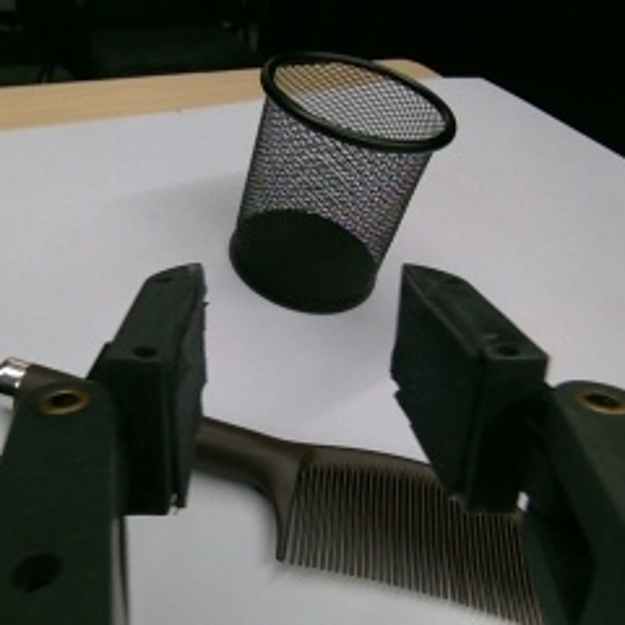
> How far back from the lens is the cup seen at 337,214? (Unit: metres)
About 0.248 metres
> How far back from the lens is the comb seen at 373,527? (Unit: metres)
About 0.202 metres
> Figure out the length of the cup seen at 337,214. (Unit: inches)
About 5.0 inches
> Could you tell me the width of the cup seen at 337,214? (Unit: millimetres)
About 75 millimetres
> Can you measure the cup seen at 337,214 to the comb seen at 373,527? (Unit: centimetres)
About 12.9 centimetres
